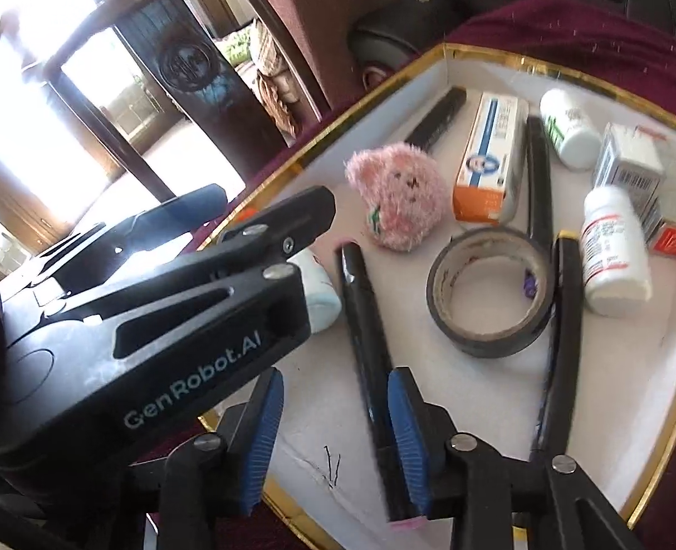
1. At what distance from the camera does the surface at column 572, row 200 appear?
16.7 cm
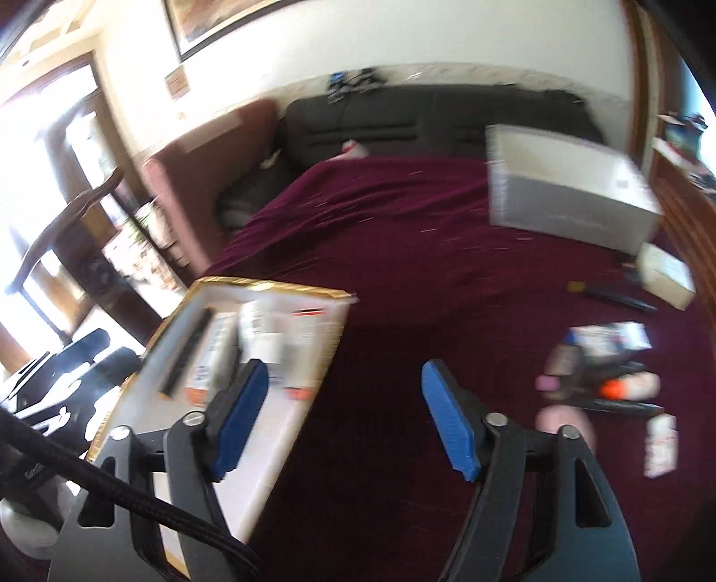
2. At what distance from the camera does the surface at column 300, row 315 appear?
28.3 cm
